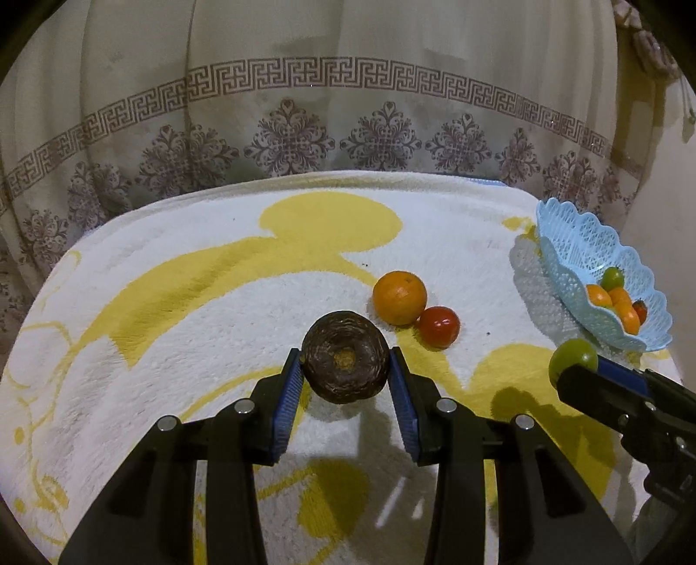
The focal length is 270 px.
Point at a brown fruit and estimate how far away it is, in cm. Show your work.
Pixel: (344, 357)
Edge pixels: (333, 312), (355, 399)
Size in the image = sqrt((355 - 333)**2 + (399 - 312)**2) = 90 px
Physical size ~ 3.9 cm
Distance from the camera = focal length * physical size / size in the image = 270 * 3.9 / 90 = 11.7 cm
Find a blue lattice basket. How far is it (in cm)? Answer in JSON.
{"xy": [559, 220], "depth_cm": 24.0}
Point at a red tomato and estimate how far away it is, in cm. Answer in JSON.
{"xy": [438, 322], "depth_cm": 16.4}
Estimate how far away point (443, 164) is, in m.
0.44
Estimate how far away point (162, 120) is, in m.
0.27
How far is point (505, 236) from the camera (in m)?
0.26
